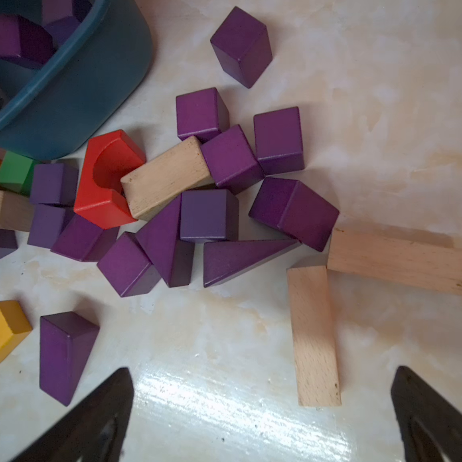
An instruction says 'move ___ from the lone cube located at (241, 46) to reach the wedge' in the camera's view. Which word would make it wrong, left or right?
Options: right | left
right
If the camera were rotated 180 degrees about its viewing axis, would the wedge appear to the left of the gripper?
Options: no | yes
no
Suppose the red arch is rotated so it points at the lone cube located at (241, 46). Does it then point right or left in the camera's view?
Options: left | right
right
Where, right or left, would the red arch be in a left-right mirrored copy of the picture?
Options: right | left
right
